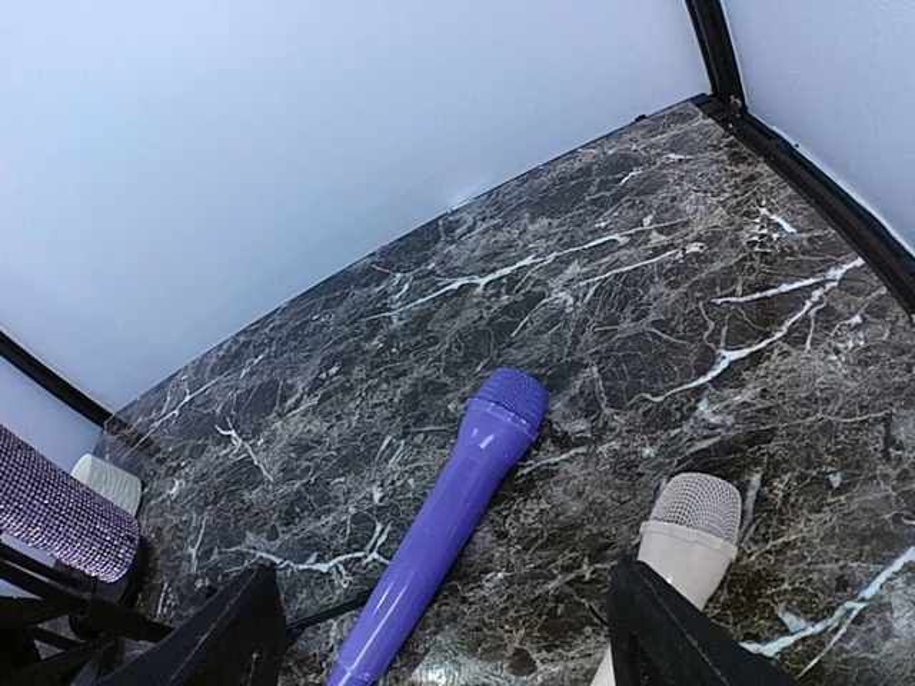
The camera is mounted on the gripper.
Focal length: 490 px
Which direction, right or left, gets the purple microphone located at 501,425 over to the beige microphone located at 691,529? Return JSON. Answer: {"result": "right"}
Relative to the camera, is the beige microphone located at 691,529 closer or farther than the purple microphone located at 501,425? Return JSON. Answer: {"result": "closer"}
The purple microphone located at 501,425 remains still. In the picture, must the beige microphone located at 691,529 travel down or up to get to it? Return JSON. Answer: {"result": "up"}
